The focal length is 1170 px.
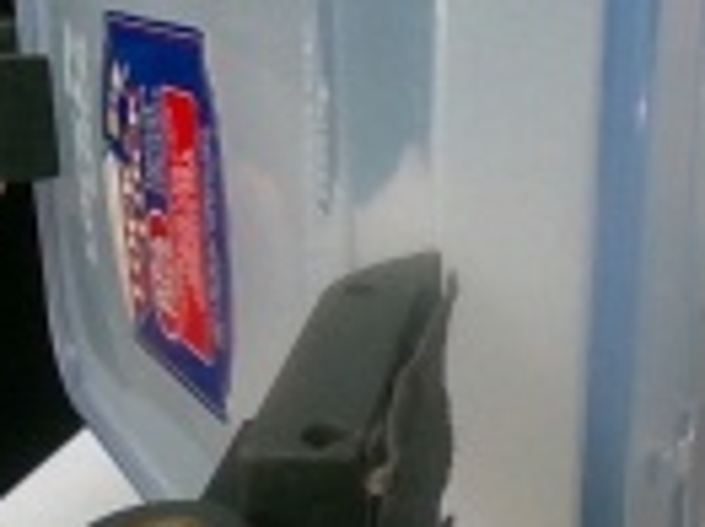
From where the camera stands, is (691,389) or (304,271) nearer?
(691,389)

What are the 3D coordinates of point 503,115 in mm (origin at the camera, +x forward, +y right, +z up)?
(95, 12, 12)

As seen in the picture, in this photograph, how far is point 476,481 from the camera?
109 mm

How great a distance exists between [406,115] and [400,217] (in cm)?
1.2

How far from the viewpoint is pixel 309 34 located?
0.476 feet

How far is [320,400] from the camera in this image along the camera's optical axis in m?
0.080

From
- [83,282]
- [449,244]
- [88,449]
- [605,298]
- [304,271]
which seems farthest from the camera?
[88,449]

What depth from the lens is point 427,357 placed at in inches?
3.67

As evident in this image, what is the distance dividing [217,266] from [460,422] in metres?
0.083

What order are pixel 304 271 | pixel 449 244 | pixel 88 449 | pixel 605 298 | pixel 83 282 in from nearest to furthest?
pixel 605 298
pixel 449 244
pixel 304 271
pixel 83 282
pixel 88 449

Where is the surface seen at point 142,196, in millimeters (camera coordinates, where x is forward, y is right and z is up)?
(212, -35, 11)

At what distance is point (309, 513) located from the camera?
74mm

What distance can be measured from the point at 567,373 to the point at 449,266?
0.079ft

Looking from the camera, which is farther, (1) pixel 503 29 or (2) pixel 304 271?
(2) pixel 304 271

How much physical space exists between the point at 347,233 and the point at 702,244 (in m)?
0.067

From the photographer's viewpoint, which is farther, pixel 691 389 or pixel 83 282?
pixel 83 282

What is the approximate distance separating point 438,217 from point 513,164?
0.020 meters

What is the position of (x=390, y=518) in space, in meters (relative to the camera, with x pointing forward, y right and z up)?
(0.077, 0.003, -0.017)

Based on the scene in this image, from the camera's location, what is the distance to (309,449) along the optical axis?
74 mm

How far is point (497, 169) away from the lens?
0.319 ft

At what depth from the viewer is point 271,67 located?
0.163 meters

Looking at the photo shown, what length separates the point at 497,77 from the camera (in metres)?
0.095
